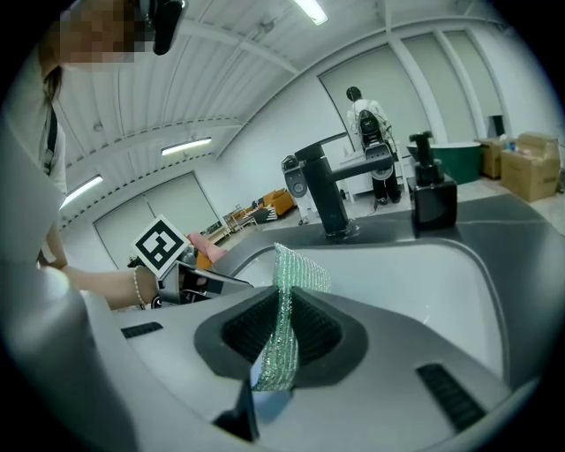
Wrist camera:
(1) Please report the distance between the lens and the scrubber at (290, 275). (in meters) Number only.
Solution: 0.116
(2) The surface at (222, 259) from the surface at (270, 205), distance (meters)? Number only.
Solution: 2.827
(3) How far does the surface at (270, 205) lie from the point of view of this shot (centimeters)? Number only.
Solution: 321.4
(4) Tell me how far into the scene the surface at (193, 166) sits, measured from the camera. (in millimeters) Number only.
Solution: 3580
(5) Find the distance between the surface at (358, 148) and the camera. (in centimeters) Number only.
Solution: 213.9
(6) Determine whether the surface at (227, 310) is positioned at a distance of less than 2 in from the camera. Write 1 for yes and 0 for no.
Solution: 0
